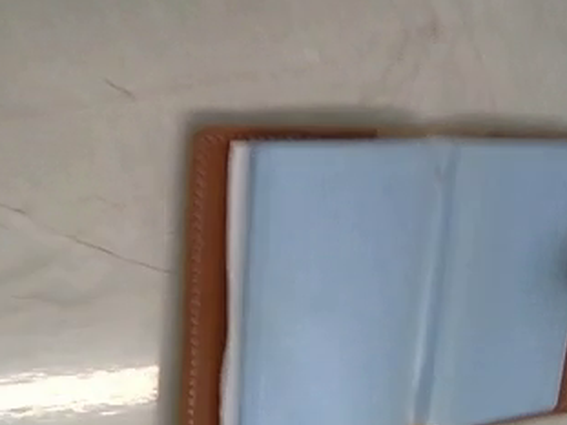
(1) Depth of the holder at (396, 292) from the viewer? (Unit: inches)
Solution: 9 in
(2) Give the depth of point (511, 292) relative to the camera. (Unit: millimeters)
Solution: 259 mm
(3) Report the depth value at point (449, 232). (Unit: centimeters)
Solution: 23 cm
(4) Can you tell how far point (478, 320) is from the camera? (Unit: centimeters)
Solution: 25 cm
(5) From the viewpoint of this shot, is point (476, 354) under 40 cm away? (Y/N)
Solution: Y
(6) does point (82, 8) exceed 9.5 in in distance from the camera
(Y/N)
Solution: N
